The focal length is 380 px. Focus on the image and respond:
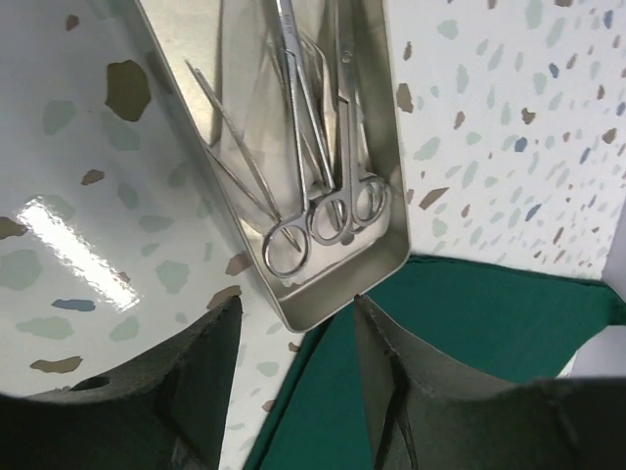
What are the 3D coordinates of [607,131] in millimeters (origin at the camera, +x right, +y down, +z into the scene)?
(272, -100, 355)

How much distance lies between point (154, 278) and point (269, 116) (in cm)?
9.3

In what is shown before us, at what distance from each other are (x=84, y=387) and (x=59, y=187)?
3.99 inches

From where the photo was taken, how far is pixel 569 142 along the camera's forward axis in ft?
1.071

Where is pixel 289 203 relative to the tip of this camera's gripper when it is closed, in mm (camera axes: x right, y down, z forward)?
(-7, -42, 44)

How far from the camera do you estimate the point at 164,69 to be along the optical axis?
0.463ft

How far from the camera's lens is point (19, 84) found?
4.82 inches

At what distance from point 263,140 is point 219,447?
121 millimetres

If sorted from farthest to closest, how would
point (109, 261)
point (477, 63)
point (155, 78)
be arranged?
point (477, 63) > point (109, 261) > point (155, 78)

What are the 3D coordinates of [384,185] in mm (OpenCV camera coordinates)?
(36, -29, 210)

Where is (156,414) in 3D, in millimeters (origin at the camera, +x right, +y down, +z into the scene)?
(-29, 31, 67)

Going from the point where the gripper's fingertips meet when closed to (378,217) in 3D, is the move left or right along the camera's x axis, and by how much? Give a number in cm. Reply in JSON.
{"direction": "right", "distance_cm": 4.2}

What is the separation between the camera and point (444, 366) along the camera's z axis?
8.1 cm

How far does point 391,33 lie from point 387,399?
169mm

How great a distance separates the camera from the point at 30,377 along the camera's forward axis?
0.559 ft

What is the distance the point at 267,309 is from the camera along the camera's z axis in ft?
0.750

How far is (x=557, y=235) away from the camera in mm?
405

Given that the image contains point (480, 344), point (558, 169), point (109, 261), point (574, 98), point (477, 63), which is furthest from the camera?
point (480, 344)

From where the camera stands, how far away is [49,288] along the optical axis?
0.157m

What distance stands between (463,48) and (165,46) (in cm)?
16.1

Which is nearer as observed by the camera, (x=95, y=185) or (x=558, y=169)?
(x=95, y=185)

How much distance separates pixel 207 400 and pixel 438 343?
30.7 cm

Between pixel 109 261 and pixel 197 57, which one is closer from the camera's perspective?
pixel 197 57

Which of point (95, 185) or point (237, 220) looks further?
point (237, 220)

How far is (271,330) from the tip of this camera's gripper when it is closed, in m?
0.098

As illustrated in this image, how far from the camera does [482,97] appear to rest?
0.241 meters

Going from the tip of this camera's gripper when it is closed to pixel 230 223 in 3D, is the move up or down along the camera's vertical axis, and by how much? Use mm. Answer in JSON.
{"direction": "up", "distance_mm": 31}
